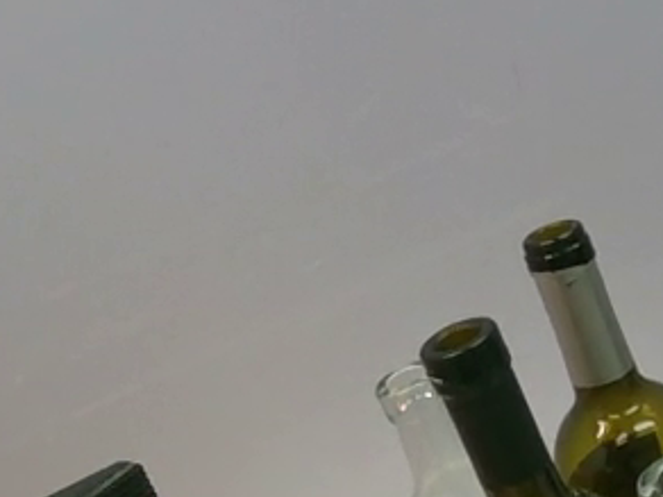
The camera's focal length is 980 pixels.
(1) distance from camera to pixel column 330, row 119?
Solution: I'd estimate 644 millimetres.
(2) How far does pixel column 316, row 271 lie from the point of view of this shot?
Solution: Around 665 millimetres.
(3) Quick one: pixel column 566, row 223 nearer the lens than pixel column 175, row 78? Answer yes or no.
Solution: Yes.
